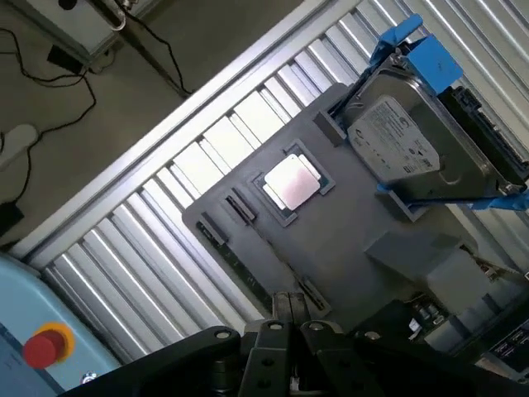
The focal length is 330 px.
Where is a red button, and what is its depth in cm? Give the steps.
Location: (43, 349)
Edge pixels: (37, 334), (52, 363)
Apparent span = √((52 - 37)² + (363 - 334)²) = 33 px
True span ≈ 2.8 cm
Depth = focal length · true span / apparent span = 330 · 2.8 / 33 = 28.0 cm
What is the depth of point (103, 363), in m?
0.292
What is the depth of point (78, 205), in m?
0.325
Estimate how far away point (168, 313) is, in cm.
32.6
